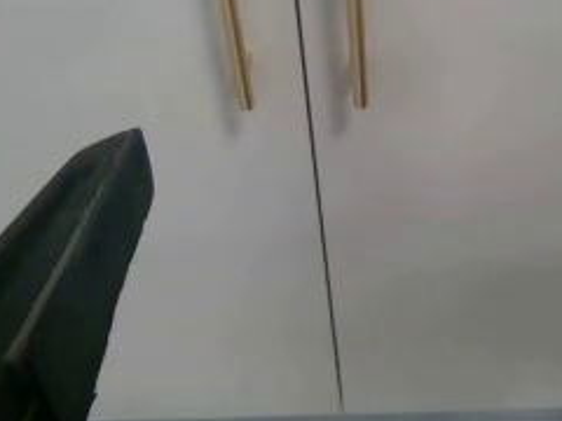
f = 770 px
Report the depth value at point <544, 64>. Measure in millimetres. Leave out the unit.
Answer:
530
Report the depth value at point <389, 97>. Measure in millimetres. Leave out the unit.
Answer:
562
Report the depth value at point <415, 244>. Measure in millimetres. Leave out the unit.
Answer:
673
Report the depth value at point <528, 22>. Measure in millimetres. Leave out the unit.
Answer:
508
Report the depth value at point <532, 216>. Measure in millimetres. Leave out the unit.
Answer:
641
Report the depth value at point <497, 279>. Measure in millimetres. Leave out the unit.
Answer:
701
